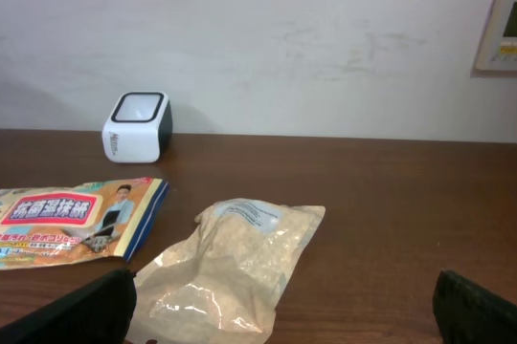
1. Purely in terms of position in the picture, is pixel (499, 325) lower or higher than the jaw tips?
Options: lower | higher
lower
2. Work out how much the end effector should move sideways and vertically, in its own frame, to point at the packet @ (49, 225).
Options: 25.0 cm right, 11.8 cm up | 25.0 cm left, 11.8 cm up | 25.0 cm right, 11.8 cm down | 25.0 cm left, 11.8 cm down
25.0 cm left, 11.8 cm down
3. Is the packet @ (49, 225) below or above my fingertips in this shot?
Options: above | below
above
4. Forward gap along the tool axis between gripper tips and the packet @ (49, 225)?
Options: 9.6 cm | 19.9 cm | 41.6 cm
19.9 cm
